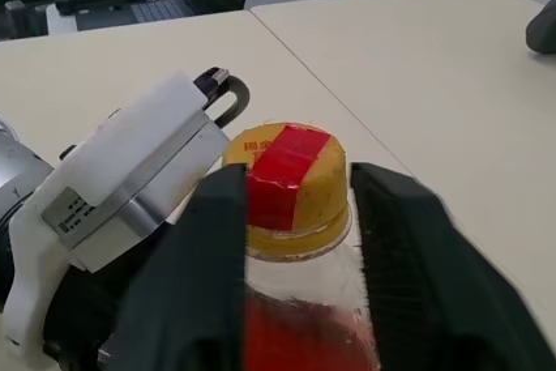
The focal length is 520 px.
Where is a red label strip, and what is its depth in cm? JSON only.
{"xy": [276, 175], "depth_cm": 9.7}
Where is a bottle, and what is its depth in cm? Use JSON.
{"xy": [304, 203], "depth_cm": 9.7}
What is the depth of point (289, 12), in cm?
65.2
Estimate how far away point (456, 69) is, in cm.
52.0
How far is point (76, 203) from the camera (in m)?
0.119
